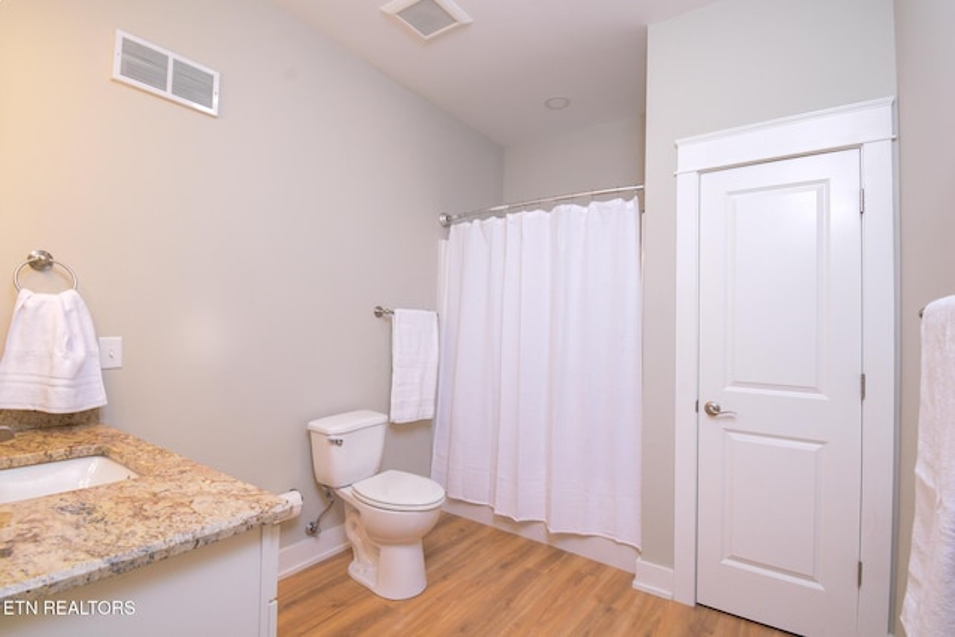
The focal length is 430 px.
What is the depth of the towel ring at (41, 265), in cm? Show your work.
Opposite edges: (12, 275), (76, 276)
Real size ~ 20.2 cm
Size in the image = sqrt((76 - 12)**2 + (276 - 275)**2) = 64 px
Distance = focal length * real size / size in the image = 430 * 20.2 / 64 = 135.7 cm
